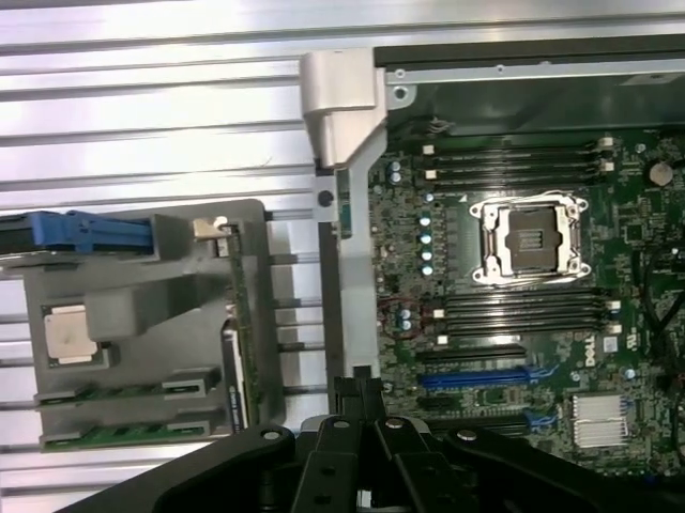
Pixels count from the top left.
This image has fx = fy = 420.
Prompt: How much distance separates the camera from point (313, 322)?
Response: Roughly 385 mm.

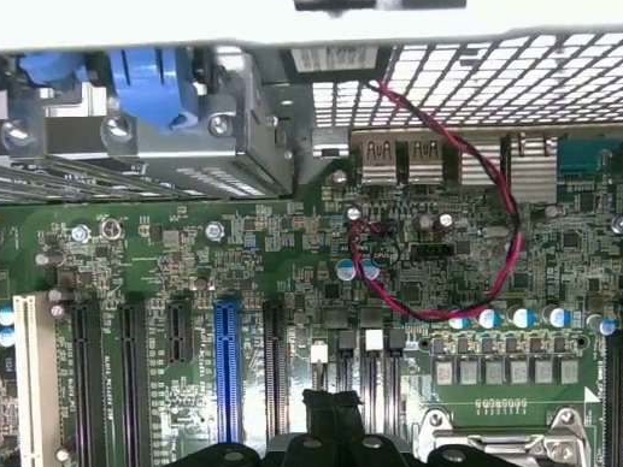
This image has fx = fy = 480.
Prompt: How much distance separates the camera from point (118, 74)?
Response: Roughly 80 mm.

